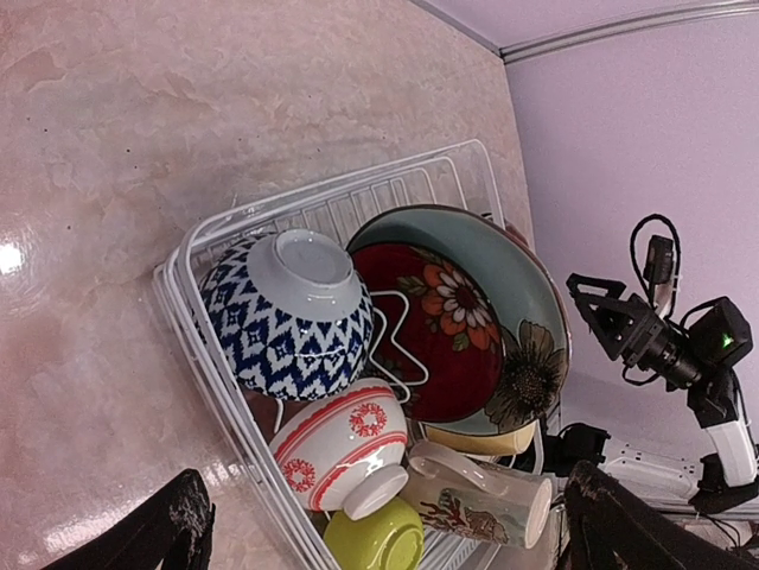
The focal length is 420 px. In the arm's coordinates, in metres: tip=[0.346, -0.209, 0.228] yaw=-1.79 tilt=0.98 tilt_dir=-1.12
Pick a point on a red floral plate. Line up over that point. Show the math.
Red floral plate: pixel (448, 331)
Spot straight below the gripper: (132, 387)
Gap right in the picture ≈ 0.183 m
Gap up in the picture ≈ 0.034 m
Picture right, in the arm's axes = (cos(yaw), sin(yaw)) = (cos(-1.79), sin(-1.79)) = (-0.217, -0.976)
Picture up, in the arm's axes = (-sin(yaw), cos(yaw)) = (0.976, -0.217)
Move = gap right × picture right + gap up × picture up = 0.183 × (-0.217, -0.976) + 0.034 × (0.976, -0.217) = (-0.007, -0.186) m
Goal = tip + move = (0.346, -0.209) + (-0.007, -0.186) = (0.339, -0.395) m
Distance to move = √((-0.007)² + (-0.186)²) = 0.186 m
Already lined up (within 0.02 m)? 0.186 ≥ 0.02, so no
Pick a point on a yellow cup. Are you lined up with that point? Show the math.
Yellow cup: pixel (383, 540)
Spot straight below the gripper: (132, 387)
Gap right in the picture ≈ 0.171 m
Gap up in the picture ≈ -0.145 m
Picture right, in the arm's axes = (cos(yaw), sin(yaw)) = (cos(-1.79), sin(-1.79)) = (-0.217, -0.976)
Picture up, in the arm's axes = (-sin(yaw), cos(yaw)) = (0.976, -0.217)
Move = gap right × picture right + gap up × picture up = 0.171 × (-0.217, -0.976) + (-0.145) × (0.976, -0.217) = (-0.179, -0.135) m
Goal = tip + move = (0.346, -0.209) + (-0.179, -0.135) = (0.167, -0.344) m
Distance to move = √((-0.179)² + (-0.135)²) = 0.224 m
Lined up (within 0.02 m)? 0.224 ≥ 0.02, so no
